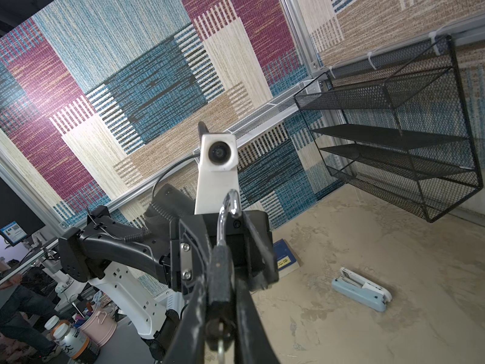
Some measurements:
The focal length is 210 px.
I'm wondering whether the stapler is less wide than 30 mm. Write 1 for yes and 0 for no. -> 0
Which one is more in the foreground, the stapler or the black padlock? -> black padlock
